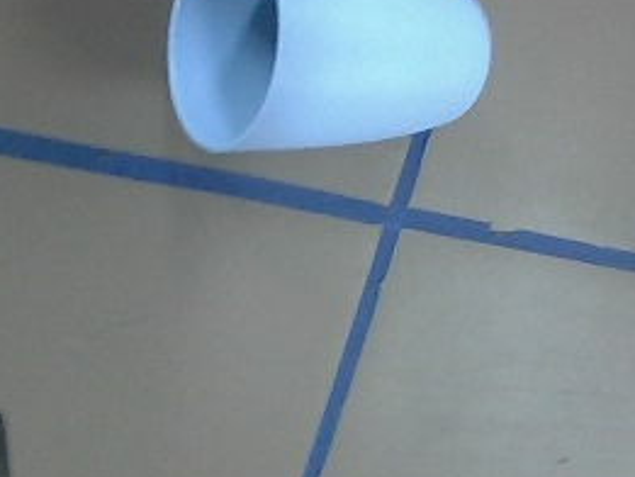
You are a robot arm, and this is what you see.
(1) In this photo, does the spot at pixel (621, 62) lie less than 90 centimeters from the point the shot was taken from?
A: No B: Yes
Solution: B
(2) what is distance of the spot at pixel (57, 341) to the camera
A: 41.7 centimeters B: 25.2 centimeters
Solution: A
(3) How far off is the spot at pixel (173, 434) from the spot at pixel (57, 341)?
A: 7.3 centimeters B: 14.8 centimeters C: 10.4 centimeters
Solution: A
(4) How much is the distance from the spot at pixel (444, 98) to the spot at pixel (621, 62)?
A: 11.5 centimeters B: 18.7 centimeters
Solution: B
